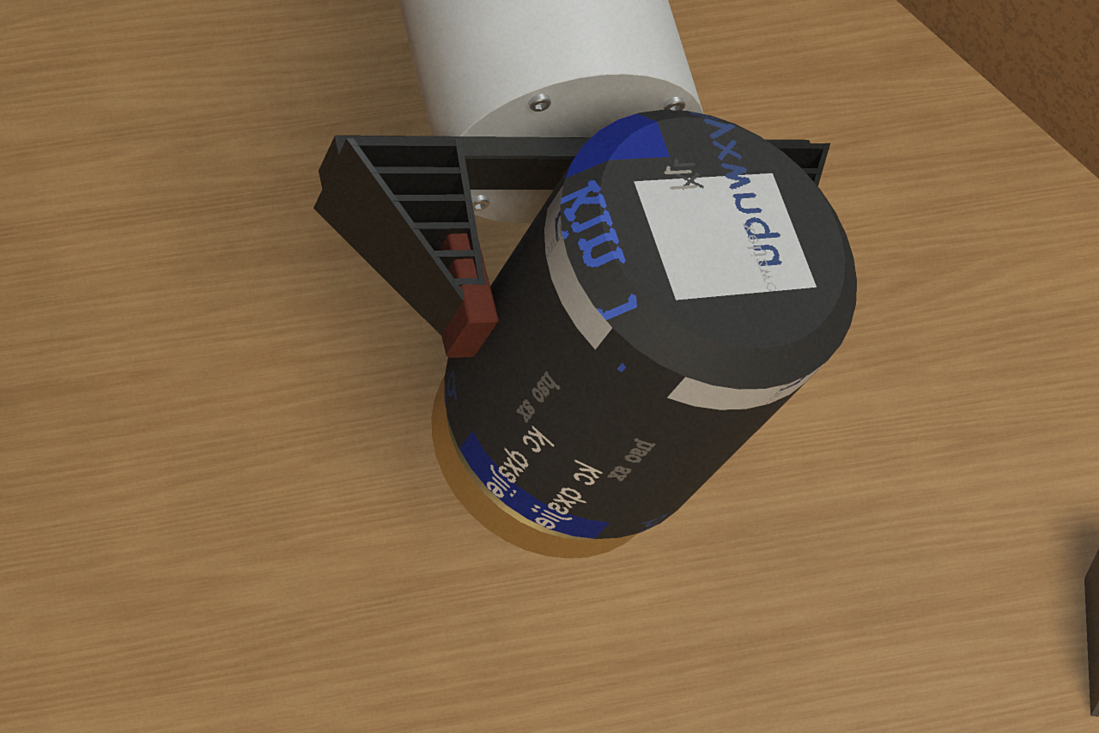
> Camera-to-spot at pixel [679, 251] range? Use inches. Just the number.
15.2
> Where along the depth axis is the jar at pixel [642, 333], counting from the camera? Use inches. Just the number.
14.8
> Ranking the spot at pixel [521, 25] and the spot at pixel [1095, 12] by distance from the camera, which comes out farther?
spot at pixel [1095, 12]
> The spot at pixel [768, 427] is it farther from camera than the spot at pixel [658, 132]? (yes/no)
yes
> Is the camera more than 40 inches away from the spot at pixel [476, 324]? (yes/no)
no
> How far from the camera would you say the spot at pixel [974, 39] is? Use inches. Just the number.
27.8
